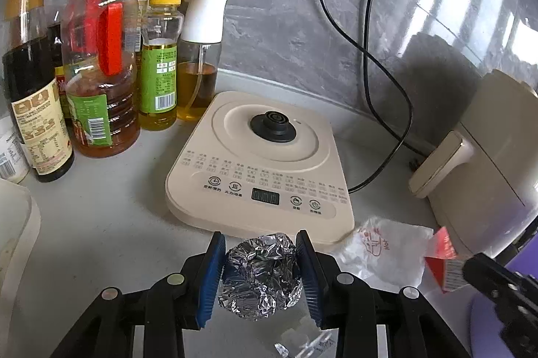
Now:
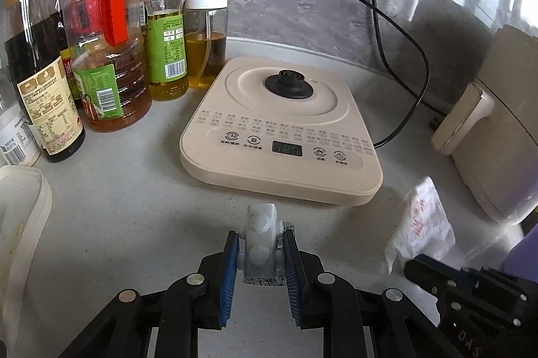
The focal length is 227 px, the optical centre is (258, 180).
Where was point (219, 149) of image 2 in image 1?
[202, 194]
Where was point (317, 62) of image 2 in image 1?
[302, 101]
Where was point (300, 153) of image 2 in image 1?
[277, 202]
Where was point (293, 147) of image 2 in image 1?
[272, 195]
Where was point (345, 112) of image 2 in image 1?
[325, 158]
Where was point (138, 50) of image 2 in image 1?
[130, 81]
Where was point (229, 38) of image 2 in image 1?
[220, 69]
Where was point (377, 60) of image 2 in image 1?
[362, 101]
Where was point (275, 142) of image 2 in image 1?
[254, 189]
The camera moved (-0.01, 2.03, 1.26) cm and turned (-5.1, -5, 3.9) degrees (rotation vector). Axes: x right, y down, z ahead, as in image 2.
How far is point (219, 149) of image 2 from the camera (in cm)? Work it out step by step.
Match in image 1: (202, 194)
Lens distortion: small
Without the rotation = (202, 194) rotated by (5.1, 5, -3.9) degrees = (223, 177)
Shift in y = 177 − 149 = 28 px
Pixels from centre = 177 − 180 = -3 px
Depth = (focal length × move down − pixels from centre × move ahead) ÷ shift = (227 × 2.03 − (-3) × 1.26) ÷ 28 = (460.81 − (-3.78)) ÷ 28 = 464.59 ÷ 28 = 16.6 cm
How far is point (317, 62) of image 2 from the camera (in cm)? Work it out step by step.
Match in image 1: (302, 101)
Lens distortion: too large to triangulate
Depth ≈ 28.8 cm
